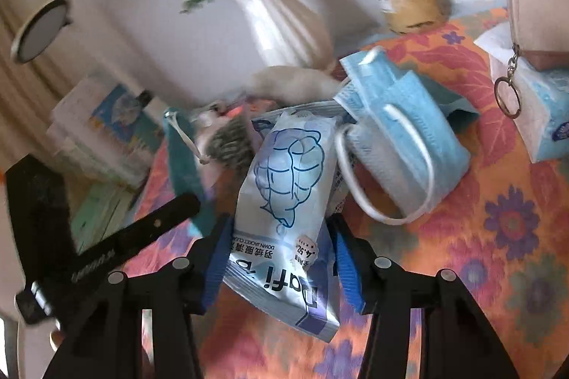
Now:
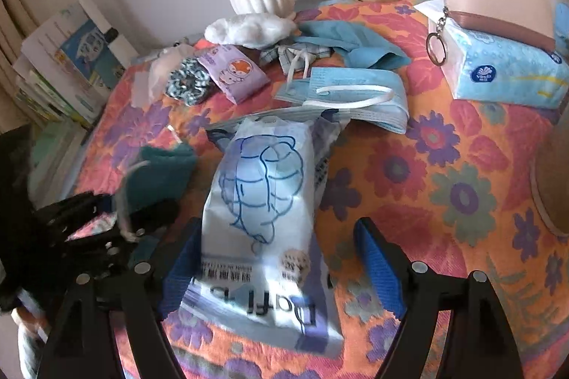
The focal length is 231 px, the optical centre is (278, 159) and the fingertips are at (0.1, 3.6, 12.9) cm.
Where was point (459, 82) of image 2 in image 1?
[539, 145]
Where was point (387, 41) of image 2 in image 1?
[447, 88]
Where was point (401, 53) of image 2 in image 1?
[468, 104]
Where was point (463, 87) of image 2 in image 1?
[544, 150]
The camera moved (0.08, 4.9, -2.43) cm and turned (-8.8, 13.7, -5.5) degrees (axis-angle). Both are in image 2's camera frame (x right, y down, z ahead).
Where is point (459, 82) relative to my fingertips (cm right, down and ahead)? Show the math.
In image 1: (539, 145)
Lens distortion: too large to triangulate
Estimated depth ~ 12.3 cm
Right of the camera ~ 13.2 cm
Down from the camera ~ -5.7 cm
Offset = (right, down, depth) - fingertips = (13.2, -5.7, 12.3) - (0.1, 3.6, 12.9) = (13.1, -9.3, -0.6) cm
Between the fingers? no
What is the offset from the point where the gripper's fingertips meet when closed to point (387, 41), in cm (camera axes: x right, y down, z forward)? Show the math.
In image 1: (447, 88)
Lens distortion: too large to triangulate
Estimated depth ~ 18.3 cm
Right of the camera ~ 10.4 cm
Down from the camera ~ -11.3 cm
Offset = (right, down, depth) - fingertips = (10.4, -11.3, 18.3) - (0.1, 3.6, 12.9) = (10.3, -14.9, 5.4) cm
Between the fingers? no
